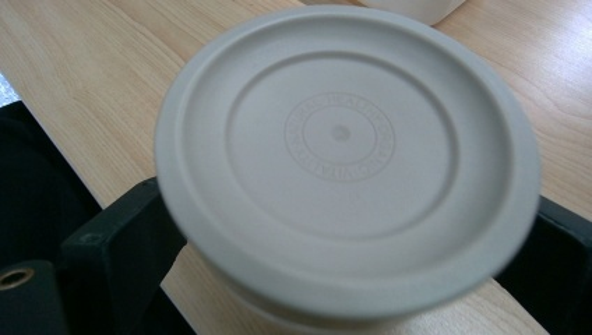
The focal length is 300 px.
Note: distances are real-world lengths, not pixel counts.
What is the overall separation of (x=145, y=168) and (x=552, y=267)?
0.537 feet

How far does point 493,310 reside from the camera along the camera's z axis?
12.7cm

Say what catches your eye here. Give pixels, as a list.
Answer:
- jar [345,161]

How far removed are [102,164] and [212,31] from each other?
0.118m

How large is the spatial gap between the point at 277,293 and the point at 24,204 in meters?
0.208

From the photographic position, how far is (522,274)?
71mm

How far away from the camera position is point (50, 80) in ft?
0.620

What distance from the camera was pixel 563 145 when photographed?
168mm

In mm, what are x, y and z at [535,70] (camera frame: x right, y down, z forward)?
(158, -64, 198)

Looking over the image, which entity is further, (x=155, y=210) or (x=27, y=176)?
(x=27, y=176)

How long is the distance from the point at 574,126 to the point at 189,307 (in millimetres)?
227

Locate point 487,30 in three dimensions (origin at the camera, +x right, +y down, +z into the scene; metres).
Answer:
(0.141, -0.100, 0.220)

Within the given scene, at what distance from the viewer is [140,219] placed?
6.8cm

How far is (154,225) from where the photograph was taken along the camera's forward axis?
0.241 ft

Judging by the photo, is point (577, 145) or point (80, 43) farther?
point (80, 43)

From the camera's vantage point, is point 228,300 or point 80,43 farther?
point 80,43

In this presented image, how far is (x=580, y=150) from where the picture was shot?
167 millimetres

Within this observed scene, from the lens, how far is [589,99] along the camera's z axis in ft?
0.609
